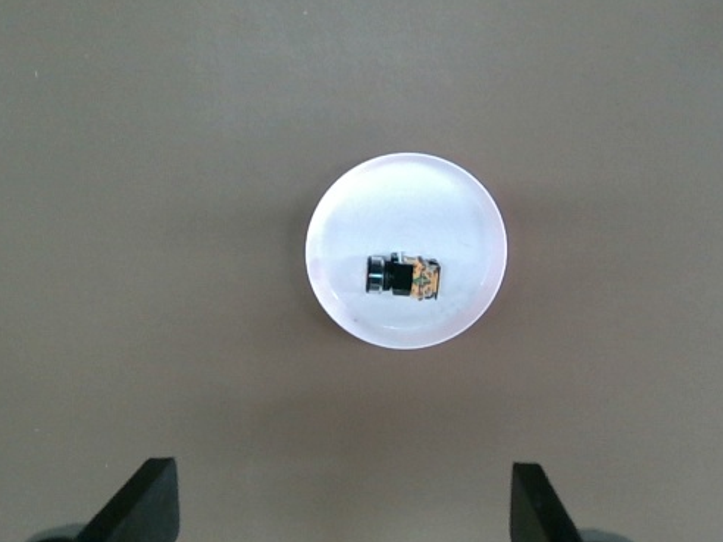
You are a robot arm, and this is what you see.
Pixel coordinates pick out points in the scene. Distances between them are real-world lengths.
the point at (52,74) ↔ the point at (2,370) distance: 29.6 centimetres.
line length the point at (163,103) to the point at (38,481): 41.9 centimetres.
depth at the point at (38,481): 61.3 centimetres.
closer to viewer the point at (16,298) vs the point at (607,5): The point at (607,5).
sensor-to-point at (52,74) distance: 50.6 centimetres.
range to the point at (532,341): 56.0 centimetres.
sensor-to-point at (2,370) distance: 58.0 centimetres.
